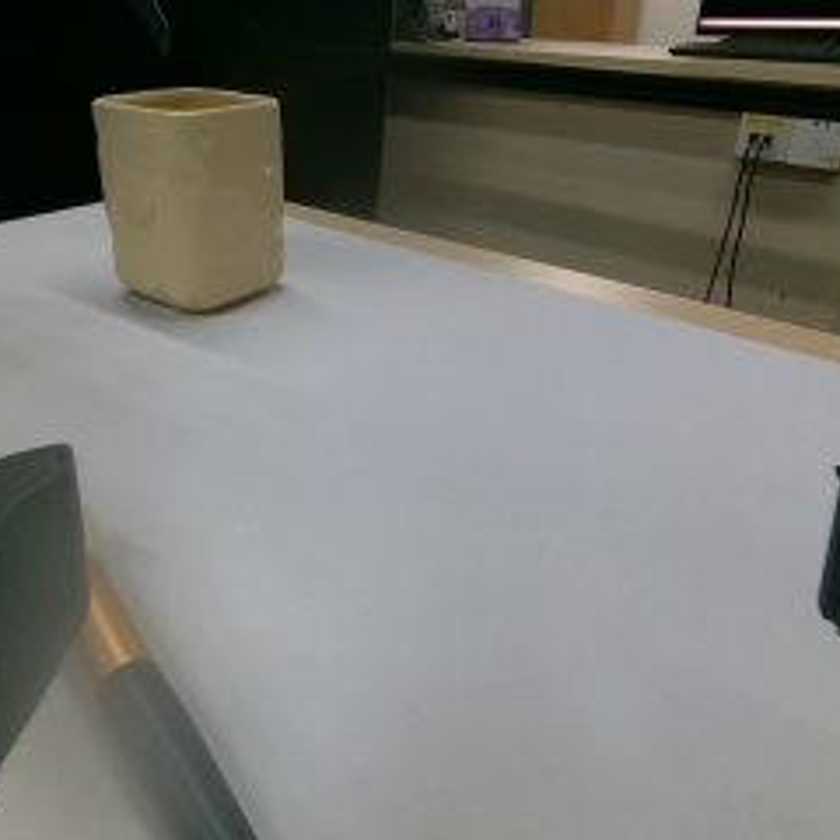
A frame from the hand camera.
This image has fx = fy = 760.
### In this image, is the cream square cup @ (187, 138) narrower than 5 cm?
No.

